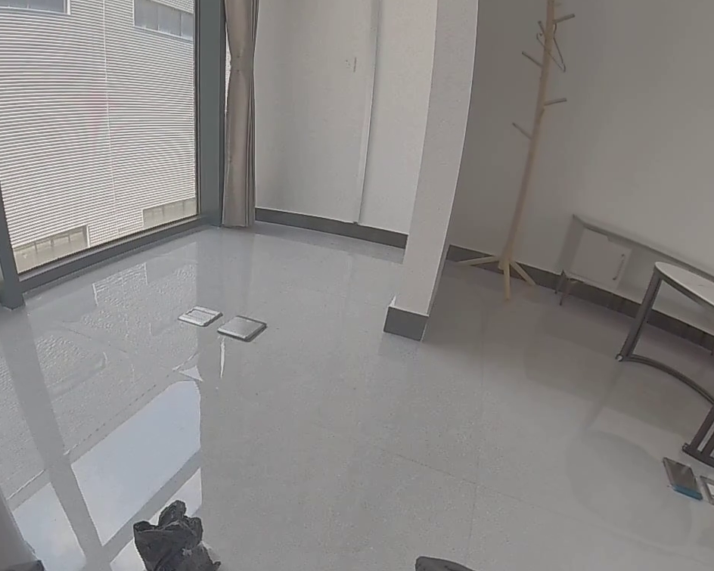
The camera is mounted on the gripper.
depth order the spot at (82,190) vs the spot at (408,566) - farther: the spot at (82,190)
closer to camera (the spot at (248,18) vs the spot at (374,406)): the spot at (374,406)
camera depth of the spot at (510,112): 220 cm
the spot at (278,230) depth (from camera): 254 cm
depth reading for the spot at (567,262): 235 cm
